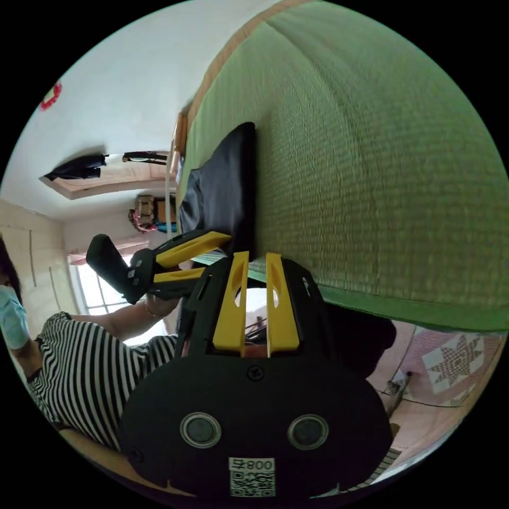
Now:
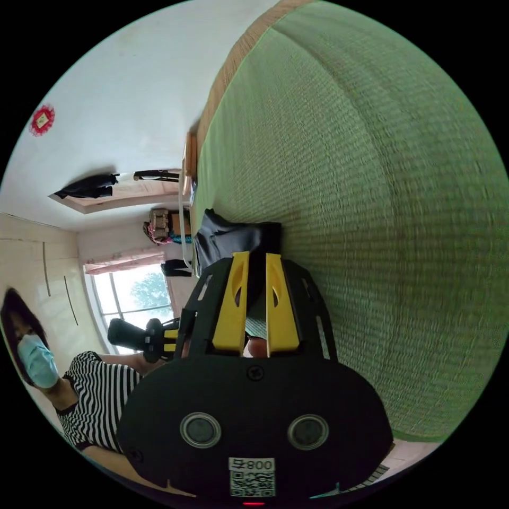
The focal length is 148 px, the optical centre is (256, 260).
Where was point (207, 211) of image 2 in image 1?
[192, 170]
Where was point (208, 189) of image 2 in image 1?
[196, 155]
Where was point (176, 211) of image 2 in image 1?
[162, 199]
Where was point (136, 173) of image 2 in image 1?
[125, 154]
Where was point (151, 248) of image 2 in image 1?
[136, 236]
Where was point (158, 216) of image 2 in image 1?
[143, 203]
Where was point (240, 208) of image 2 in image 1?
hidden
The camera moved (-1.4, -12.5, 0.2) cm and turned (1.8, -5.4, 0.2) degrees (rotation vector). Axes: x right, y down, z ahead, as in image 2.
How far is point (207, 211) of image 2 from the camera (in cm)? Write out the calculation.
In image 1: (192, 170)
Lens distortion: too large to triangulate
Depth ≈ 44.0 cm
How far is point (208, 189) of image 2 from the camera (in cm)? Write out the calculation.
In image 1: (196, 155)
Lens distortion: too large to triangulate
Depth ≈ 49.4 cm
